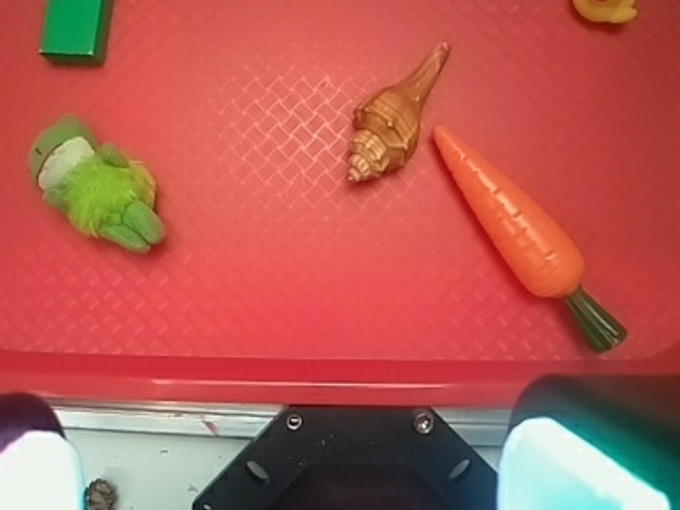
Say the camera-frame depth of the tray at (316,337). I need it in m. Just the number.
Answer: 0.275
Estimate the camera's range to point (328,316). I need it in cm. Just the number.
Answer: 27.5
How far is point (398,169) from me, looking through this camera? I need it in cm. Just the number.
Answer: 28.0
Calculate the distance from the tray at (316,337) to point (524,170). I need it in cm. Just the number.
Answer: 12.7
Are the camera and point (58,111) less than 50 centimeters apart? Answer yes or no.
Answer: Yes.
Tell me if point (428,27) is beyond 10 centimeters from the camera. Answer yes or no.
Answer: Yes.
